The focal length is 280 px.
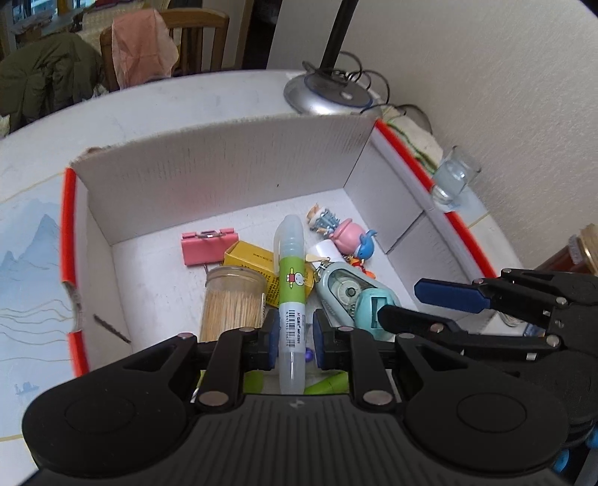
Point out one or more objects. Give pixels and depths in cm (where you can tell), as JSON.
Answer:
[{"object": "pink binder clip", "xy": [209, 247], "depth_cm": 22.9}, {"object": "sharpener", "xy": [374, 308]}, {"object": "toothpick jar", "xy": [232, 299], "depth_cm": 17.2}, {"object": "white cardboard box", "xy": [224, 180], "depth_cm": 23.9}, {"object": "yellow carton", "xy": [250, 258], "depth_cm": 21.2}]

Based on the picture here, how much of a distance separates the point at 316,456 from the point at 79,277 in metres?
0.148

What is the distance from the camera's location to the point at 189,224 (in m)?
0.262

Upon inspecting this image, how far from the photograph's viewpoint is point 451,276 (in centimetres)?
22.2

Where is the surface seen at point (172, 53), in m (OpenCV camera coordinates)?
(-0.432, -0.684, 0.732)

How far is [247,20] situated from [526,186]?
1.981 metres

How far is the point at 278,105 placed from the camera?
16.19 inches

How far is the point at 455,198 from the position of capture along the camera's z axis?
399mm

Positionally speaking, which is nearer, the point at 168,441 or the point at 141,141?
the point at 168,441

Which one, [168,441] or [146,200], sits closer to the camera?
[168,441]

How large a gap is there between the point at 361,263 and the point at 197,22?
0.966m

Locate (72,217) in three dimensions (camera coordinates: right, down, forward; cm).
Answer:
(-13.7, -2.0, 13.0)

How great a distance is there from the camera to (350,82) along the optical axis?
0.458 m

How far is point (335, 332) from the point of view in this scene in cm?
11.1

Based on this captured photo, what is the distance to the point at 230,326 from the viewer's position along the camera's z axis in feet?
0.530

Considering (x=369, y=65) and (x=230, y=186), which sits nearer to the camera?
(x=230, y=186)

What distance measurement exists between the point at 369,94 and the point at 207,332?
18.82 inches

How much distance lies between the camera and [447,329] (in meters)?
0.121
